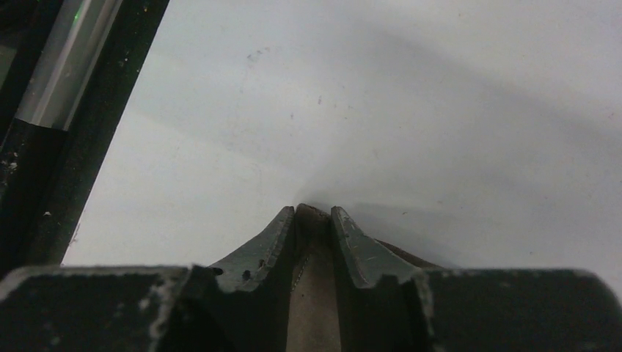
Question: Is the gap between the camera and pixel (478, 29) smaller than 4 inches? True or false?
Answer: False.

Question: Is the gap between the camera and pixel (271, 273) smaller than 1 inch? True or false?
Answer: False.

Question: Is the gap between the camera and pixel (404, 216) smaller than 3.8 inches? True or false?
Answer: False.

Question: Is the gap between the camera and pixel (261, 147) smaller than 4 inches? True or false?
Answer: False.

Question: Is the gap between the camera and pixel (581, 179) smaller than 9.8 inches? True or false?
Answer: True.

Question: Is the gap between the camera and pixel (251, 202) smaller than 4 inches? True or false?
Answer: False.

